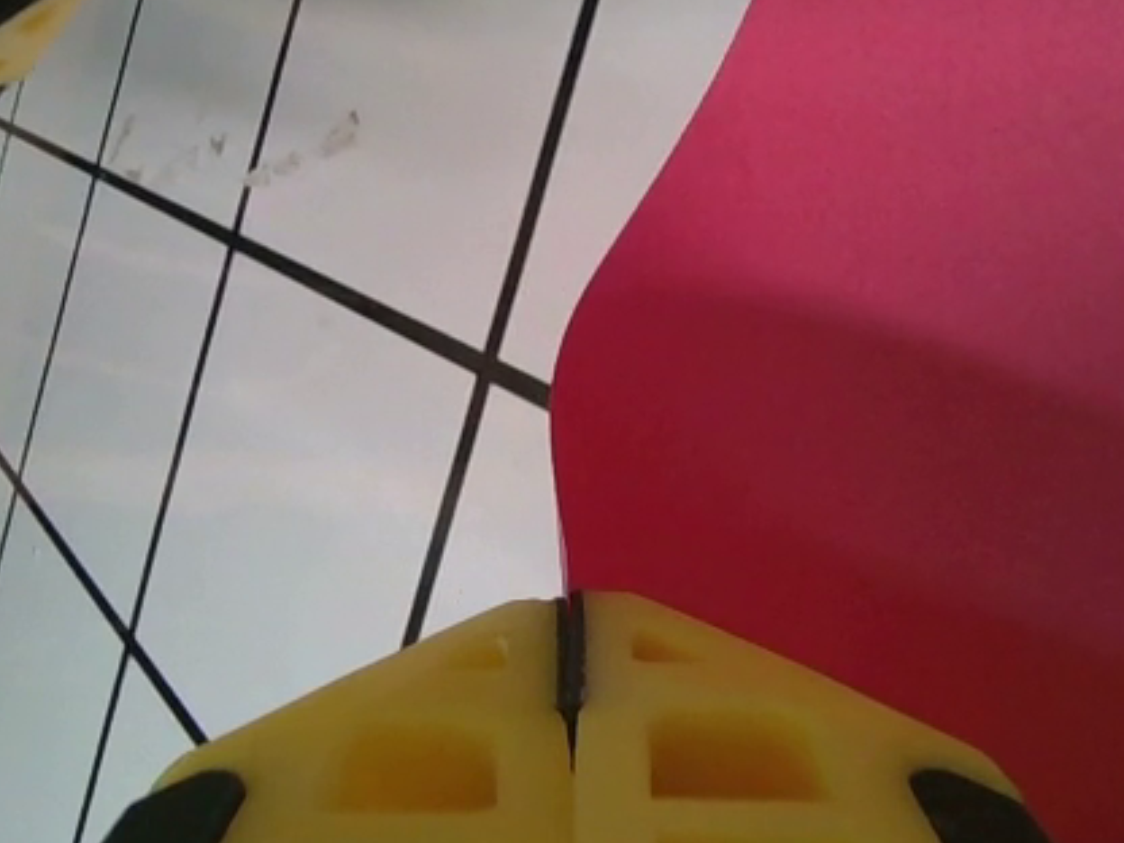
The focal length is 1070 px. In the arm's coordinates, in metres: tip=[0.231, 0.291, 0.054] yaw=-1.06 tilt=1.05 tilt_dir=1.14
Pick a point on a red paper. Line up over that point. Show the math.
Red paper: pixel (987, 368)
Spot straight below the gripper: (839, 643)
Gap right in the image: about 0.021 m
Gap up in the image: about 0.028 m
Image right, in the arm's axes = (cos(yaw), sin(yaw)) = (cos(-1.06), sin(-1.06)) = (0.489, -0.872)
Image up, in the arm's axes = (-sin(yaw), cos(yaw)) = (0.872, 0.489)
Move = gap right * image right + gap up * image up = 0.021 * (0.489, -0.872) + 0.028 * (0.872, 0.489) = (0.035, -0.005) m
Target = tip + move = (0.231, 0.291) + (0.035, -0.005) = (0.266, 0.286) m
Length of the move = sqrt(0.035^2 + (-0.005)^2) = 0.035 m
Lined up before the move (within 0.02 m)? 0.035 >= 0.02, so no
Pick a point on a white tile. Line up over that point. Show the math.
White tile: pixel (428, 52)
Spot straight below the gripper: (839, 643)
Gap right in the image: about -0.077 m
Gap up in the image: about 0.106 m
Image right, in the arm's axes = (cos(yaw), sin(yaw)) = (cos(-1.06), sin(-1.06)) = (0.489, -0.872)
Image up, in the arm's axes = (-sin(yaw), cos(yaw)) = (0.872, 0.489)
Move = gap right * image right + gap up * image up = -0.077 * (0.489, -0.872) + 0.106 * (0.872, 0.489) = (0.055, 0.119) m
Target = tip + move = (0.231, 0.291) + (0.055, 0.119) = (0.286, 0.410) m
Length of the move = sqrt(0.055^2 + 0.119^2) = 0.131 m
Lined up before the move (within 0.02 m)? 0.131 >= 0.02, so no
